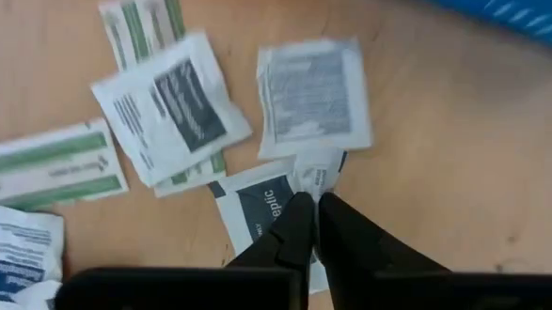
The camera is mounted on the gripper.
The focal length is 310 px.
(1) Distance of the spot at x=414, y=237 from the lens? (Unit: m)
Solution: Roughly 0.14 m
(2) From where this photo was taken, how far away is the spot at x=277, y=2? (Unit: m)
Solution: Roughly 0.13 m
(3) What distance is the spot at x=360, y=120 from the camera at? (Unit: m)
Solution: Roughly 0.13 m
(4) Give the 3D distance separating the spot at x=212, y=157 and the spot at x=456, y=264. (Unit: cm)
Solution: Roughly 12 cm
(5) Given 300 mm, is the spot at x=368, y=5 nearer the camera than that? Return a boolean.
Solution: True
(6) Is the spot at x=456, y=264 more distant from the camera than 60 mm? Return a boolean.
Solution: True
